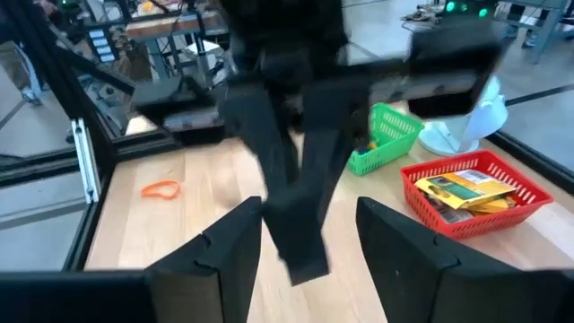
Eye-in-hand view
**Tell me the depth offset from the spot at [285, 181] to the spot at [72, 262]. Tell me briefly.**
By about 0.280 m.

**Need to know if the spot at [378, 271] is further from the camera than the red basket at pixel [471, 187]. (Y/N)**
N

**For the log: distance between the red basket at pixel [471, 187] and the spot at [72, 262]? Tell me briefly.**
0.564 m

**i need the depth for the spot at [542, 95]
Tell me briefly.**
Roughly 2.255 m.

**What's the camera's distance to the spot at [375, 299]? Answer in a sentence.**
The depth is 0.339 m.

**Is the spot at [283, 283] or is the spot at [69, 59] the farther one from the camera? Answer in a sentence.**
The farther one is the spot at [69, 59].

